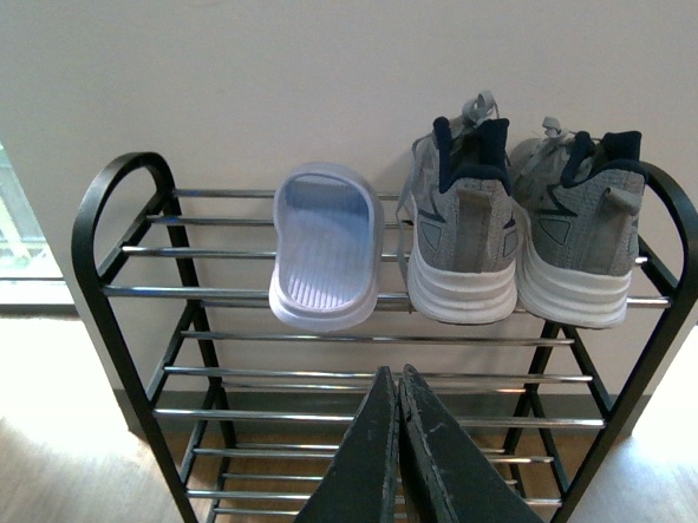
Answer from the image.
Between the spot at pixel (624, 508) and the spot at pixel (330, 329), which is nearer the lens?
The spot at pixel (330, 329) is closest.
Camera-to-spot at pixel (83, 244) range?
The depth is 37.0 cm.
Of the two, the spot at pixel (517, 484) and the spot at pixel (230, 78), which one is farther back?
The spot at pixel (517, 484) lies farther out.
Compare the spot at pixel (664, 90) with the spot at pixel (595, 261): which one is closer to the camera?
The spot at pixel (595, 261) is in front.
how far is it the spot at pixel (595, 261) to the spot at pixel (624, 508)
Best guess: 70.2 cm.
